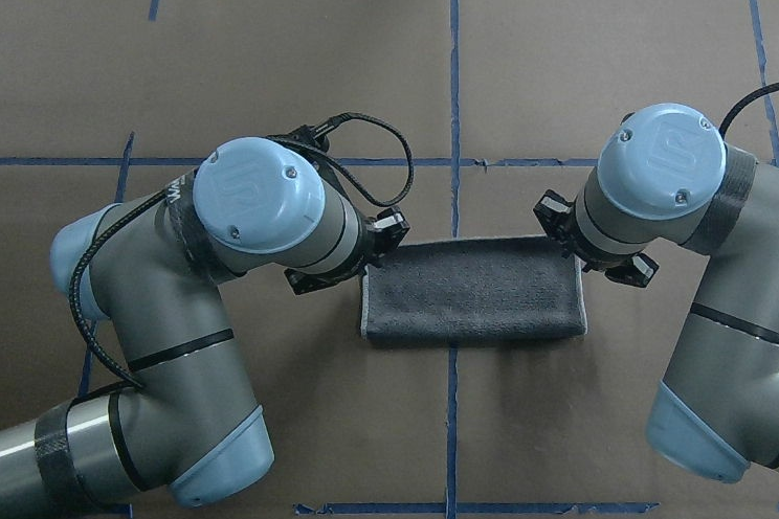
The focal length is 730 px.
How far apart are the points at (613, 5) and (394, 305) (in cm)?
50.3
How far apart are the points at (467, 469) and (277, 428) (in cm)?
20.8
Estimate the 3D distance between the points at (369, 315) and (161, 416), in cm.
33.5
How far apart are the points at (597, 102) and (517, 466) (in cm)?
45.9
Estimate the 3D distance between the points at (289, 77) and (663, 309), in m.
0.54
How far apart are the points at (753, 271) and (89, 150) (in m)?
0.78
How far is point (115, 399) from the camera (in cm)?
50.8
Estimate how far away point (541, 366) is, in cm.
81.2
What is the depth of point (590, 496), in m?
0.76
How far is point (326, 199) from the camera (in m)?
0.53
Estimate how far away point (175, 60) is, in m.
0.94
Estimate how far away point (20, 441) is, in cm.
48.7
